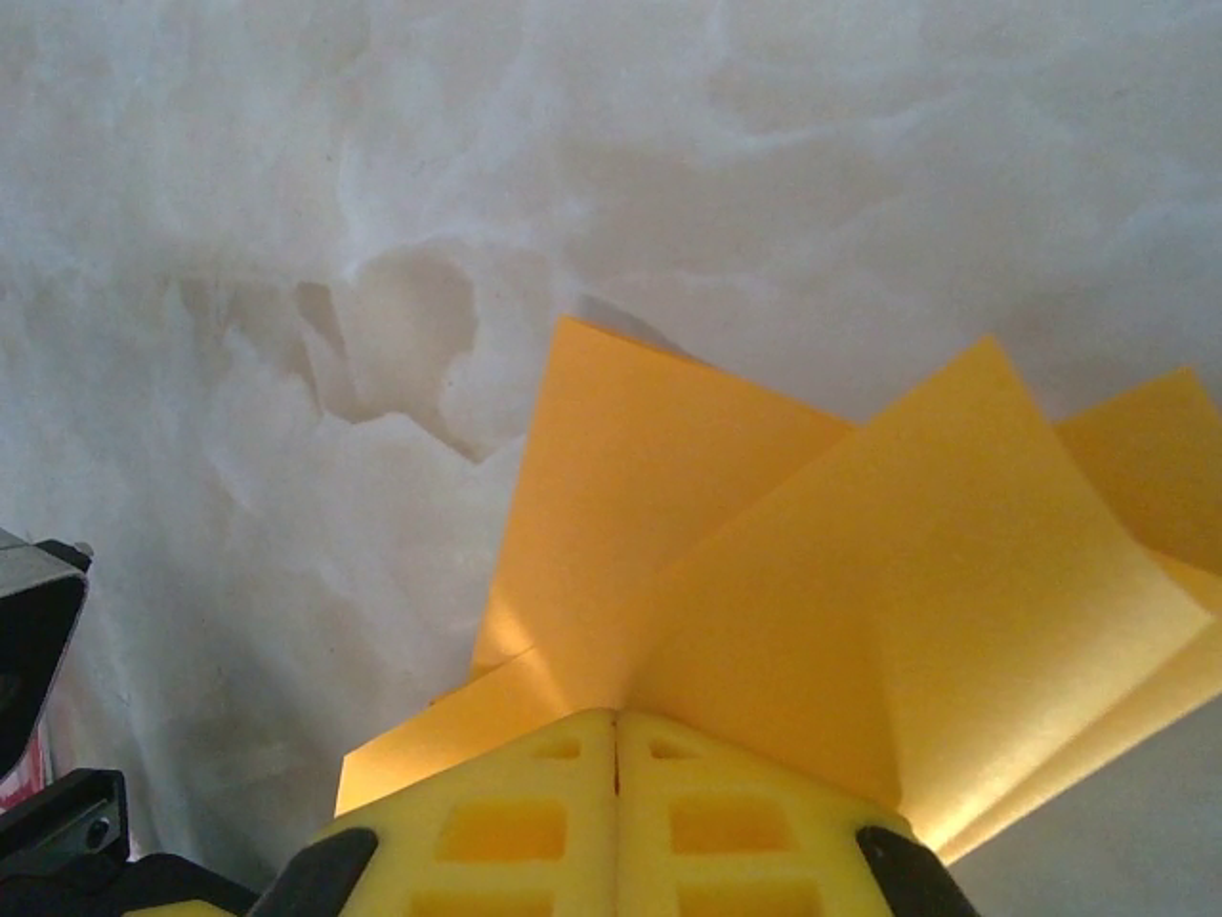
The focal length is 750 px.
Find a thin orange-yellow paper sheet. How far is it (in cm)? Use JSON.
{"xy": [909, 600], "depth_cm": 7.0}
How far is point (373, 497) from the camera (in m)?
0.117
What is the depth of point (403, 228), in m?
0.106
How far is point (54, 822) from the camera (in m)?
0.153
